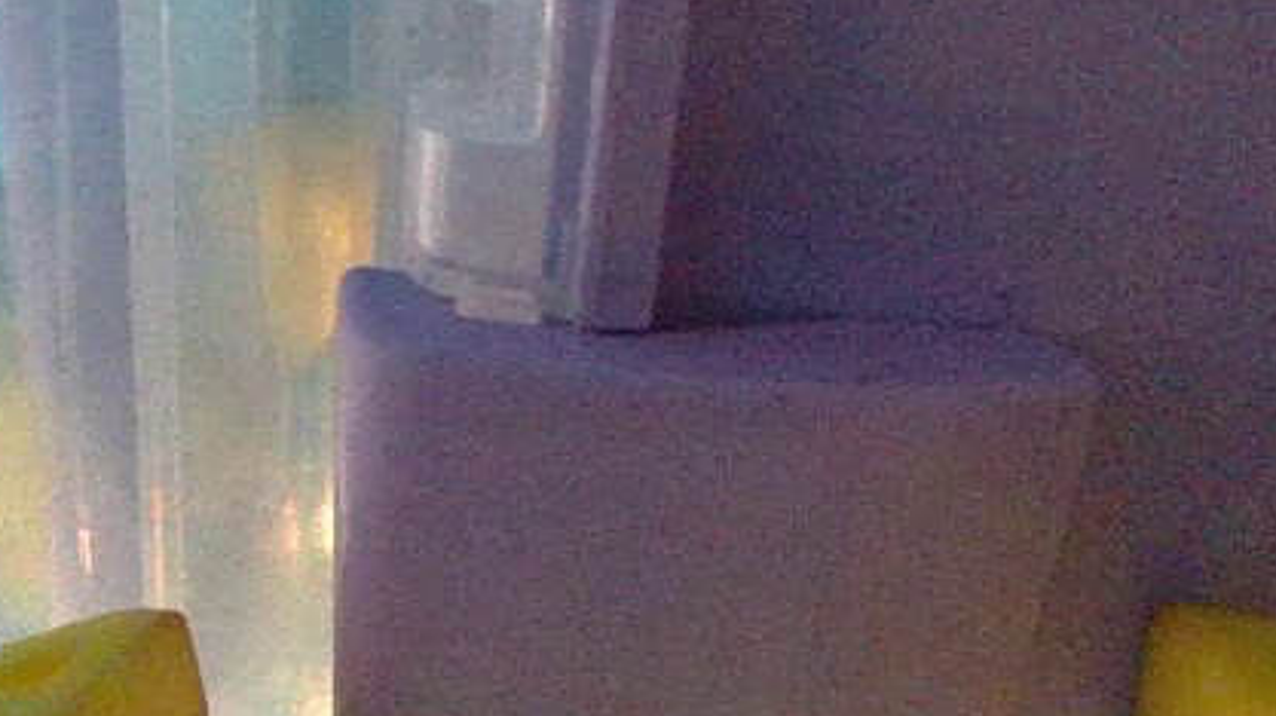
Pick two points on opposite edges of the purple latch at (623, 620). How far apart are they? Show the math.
True size ≈ 5.6 cm
Edges: (337, 593), (1089, 666)
Apparent size = √((1089 - 337)² + (666 - 593)²) = 756 px
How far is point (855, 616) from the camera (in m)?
0.081
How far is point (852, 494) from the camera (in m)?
0.078
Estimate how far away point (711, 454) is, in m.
0.076
